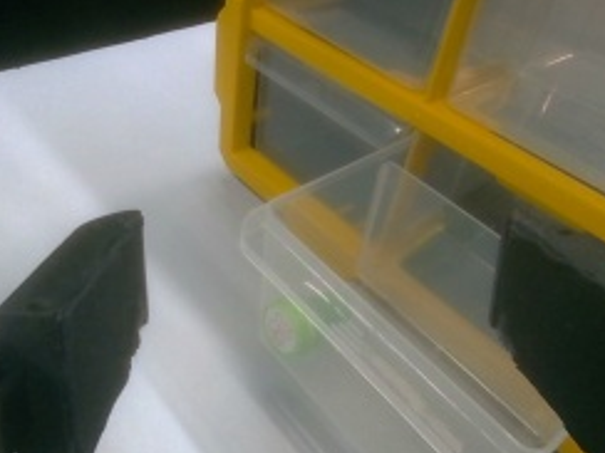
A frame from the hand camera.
How far away does the surface at (355, 233) sit from the point where this was shot?
25.9 cm.

Give the depth of the surface at (326, 3) relative to the camera.
26.4 cm.

Compared with the surface at (546, 82), is the surface at (459, 300) farther from the camera? Write 1 for yes and 0 for no.
1

Checking: how far is the surface at (140, 397) from my camera right now?
24.7 cm.

Say which is nearer to the lens: the surface at (271, 25) or the surface at (393, 360).
The surface at (393, 360).

So how far is the surface at (546, 82) from the surface at (459, 300)?
9.5 cm.

